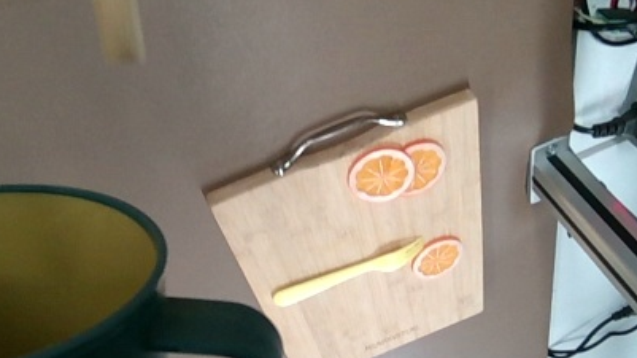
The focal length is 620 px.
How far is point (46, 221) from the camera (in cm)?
16.7
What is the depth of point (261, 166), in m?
0.51
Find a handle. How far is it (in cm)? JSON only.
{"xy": [351, 124], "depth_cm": 49.6}
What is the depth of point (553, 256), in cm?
74.3
